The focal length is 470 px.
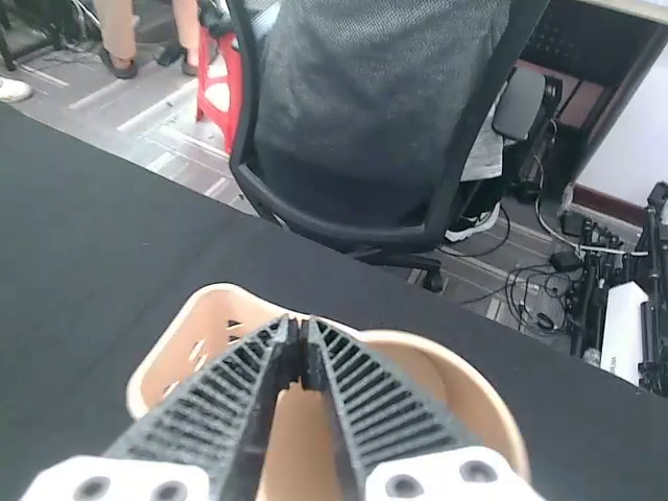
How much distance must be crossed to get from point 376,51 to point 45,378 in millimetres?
550

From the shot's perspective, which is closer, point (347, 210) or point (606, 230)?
point (347, 210)

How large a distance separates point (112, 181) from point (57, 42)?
208.8cm

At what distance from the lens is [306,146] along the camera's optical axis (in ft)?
2.671

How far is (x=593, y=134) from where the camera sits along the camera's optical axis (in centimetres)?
151.1

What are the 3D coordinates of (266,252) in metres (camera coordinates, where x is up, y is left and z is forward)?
(-0.007, 0.059, 0.450)

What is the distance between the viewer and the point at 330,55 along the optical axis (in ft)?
2.234

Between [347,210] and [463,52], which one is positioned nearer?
[463,52]

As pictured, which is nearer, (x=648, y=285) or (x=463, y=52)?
(x=463, y=52)

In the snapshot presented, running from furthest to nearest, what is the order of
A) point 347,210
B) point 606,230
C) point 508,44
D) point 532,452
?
point 606,230 → point 347,210 → point 508,44 → point 532,452

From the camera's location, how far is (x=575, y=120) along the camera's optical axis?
154.1 cm

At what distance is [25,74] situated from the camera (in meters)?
1.850

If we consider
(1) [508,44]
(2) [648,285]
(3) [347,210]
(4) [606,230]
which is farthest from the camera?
(4) [606,230]

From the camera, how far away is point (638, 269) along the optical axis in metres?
1.336

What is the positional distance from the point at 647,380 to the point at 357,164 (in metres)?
0.804

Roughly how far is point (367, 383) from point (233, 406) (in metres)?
0.028

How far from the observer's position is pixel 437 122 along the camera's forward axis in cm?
73.6

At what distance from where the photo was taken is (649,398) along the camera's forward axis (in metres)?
0.392

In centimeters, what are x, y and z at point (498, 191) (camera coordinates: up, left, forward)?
(14.3, -46.0, 128.7)

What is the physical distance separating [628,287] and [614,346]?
0.205 meters

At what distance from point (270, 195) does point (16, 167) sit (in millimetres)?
457

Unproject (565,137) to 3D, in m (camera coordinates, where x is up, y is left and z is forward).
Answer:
(0.355, -0.784, 1.579)

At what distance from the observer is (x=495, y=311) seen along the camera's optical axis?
1326 millimetres
